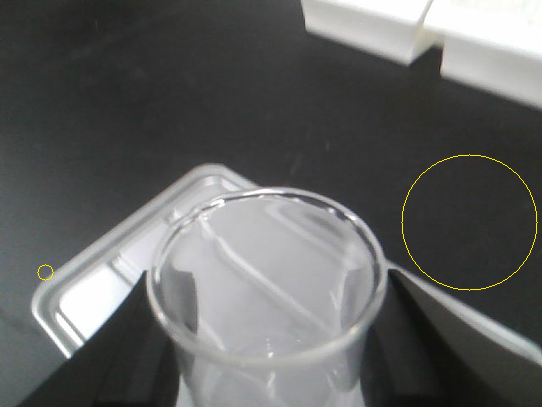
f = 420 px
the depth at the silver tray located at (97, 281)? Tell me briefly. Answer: Approximately 24.6cm.
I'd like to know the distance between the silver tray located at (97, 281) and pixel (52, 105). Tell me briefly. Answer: Straight line: 21.7cm.
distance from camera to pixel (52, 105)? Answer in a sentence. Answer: I'd estimate 38.9cm.
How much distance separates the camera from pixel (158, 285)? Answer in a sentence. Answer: Pixel (158, 285) sits about 9.6cm away.
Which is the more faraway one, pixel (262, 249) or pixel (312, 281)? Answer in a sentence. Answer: The farther one is pixel (312, 281).
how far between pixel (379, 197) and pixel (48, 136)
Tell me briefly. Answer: Around 27.6cm, point to point.
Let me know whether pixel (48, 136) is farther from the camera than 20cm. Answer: Yes
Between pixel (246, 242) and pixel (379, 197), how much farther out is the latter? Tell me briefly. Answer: Estimated 15.2cm.
